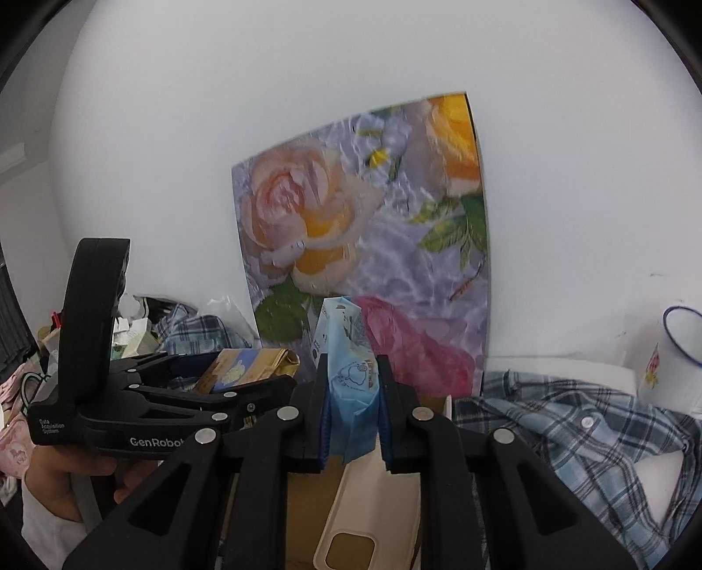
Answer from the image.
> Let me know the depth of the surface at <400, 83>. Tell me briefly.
Depth: 7.8 inches.
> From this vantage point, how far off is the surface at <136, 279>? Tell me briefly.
24.3 inches, roughly.
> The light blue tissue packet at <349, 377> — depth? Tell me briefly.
Estimated at 4.1 inches.
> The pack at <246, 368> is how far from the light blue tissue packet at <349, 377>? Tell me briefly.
About 3.9 inches, straight-line.
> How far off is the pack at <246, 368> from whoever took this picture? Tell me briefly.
6.7 inches.
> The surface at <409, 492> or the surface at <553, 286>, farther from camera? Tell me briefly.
My answer is the surface at <553, 286>.
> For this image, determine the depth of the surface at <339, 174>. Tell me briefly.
Its depth is about 9.2 inches.
